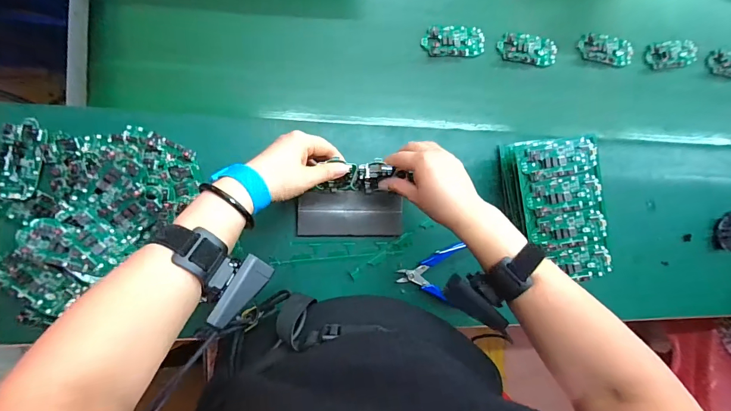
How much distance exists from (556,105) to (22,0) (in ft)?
3.25

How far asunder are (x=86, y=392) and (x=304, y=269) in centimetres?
29.4

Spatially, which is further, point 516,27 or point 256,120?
point 516,27

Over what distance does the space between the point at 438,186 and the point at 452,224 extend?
0.04 m

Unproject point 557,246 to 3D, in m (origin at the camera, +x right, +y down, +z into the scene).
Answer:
(0.257, 0.055, 0.485)

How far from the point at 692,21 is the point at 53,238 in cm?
98.7

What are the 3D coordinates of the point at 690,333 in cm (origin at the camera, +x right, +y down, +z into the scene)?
(89.7, 35.2, 99.7)

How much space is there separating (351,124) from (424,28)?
186mm

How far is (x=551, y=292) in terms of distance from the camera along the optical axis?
0.33 m

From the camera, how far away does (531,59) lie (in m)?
0.56

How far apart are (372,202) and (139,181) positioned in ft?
0.97

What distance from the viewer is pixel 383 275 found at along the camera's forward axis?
526 mm

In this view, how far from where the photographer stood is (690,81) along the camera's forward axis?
2.012ft

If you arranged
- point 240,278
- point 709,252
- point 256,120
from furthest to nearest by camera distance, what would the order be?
point 709,252 → point 256,120 → point 240,278

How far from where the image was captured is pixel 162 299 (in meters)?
0.28

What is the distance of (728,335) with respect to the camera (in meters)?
0.91

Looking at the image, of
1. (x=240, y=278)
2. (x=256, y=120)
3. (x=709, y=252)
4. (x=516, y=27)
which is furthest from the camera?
(x=709, y=252)

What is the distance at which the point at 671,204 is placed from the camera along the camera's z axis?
60.2 cm

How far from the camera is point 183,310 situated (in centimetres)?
29.0

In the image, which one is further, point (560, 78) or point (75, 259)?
point (560, 78)

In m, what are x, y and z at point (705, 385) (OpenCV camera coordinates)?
(0.930, 0.491, 0.990)

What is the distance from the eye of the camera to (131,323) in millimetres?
261

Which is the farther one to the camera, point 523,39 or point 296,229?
point 523,39
